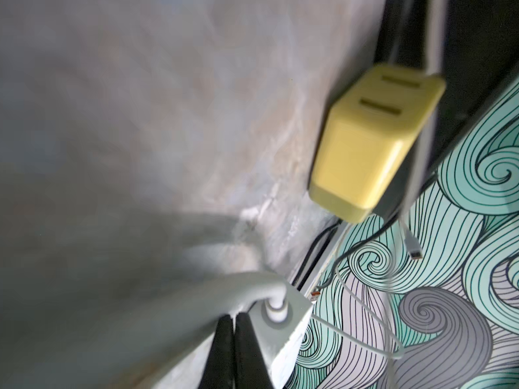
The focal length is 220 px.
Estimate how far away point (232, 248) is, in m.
0.073
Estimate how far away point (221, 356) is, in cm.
6.5
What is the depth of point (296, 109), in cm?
6.3
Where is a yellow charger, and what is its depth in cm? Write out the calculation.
Location: (379, 117)
Opposite edges: (330, 111), (404, 156)
Size in the image = √((404 − 330)² + (156 − 111)²) = 87 px
Physical size ≈ 2.6 cm
Distance = focal length × physical size / size in the image = 220 × 2.6 / 87 = 6.6 cm
